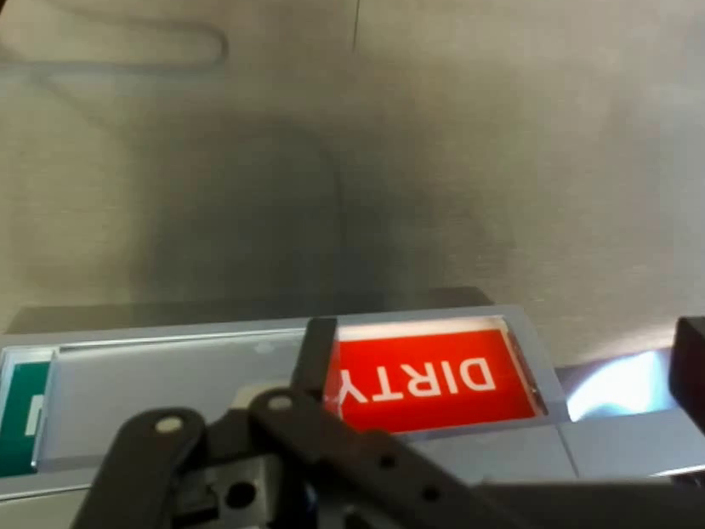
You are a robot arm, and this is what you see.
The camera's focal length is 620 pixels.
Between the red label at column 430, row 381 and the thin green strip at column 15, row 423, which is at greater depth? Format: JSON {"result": "red label"}
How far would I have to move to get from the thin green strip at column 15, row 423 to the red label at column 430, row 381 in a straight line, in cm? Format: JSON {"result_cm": 11.9}
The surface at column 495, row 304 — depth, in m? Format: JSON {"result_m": 0.236}
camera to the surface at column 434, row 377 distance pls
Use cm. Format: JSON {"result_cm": 20.3}
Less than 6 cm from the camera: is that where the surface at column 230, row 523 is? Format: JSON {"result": false}
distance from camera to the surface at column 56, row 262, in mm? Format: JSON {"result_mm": 221}
